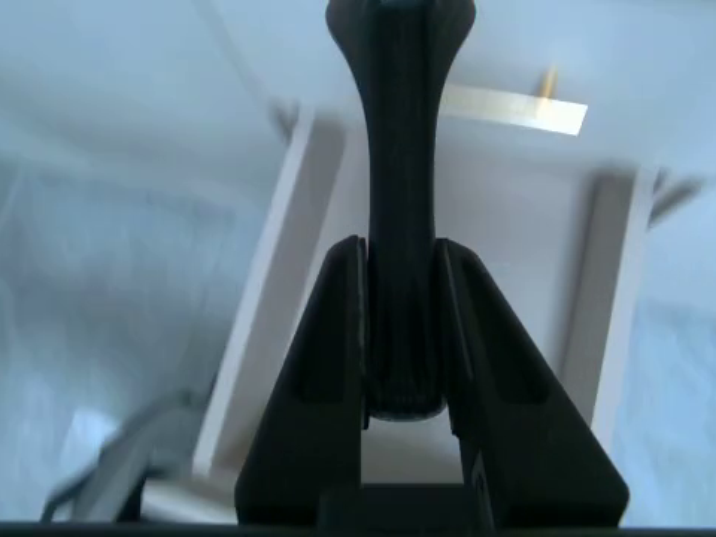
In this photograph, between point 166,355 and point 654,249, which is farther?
point 166,355

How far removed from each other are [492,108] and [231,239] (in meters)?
0.81

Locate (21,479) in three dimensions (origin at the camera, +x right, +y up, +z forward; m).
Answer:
(-0.721, -0.453, 1.048)

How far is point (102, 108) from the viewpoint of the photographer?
21.08 inches

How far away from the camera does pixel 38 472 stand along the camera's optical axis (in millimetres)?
1044

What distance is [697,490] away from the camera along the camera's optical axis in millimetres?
809

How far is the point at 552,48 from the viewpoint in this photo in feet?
0.86

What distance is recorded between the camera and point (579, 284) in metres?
0.56

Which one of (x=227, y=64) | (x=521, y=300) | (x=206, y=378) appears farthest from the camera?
(x=206, y=378)

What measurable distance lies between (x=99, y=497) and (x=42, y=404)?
48.5 centimetres

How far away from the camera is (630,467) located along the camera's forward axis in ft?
2.73

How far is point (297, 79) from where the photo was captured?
0.36 metres

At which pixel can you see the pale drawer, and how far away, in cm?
(261,312), 49.2 cm

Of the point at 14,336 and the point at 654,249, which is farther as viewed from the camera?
the point at 14,336

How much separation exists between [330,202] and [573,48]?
1.154 ft

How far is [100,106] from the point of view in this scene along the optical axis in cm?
53.0

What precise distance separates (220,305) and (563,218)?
2.379 feet

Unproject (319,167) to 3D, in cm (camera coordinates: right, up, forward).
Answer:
(-4.0, 10.7, 52.0)
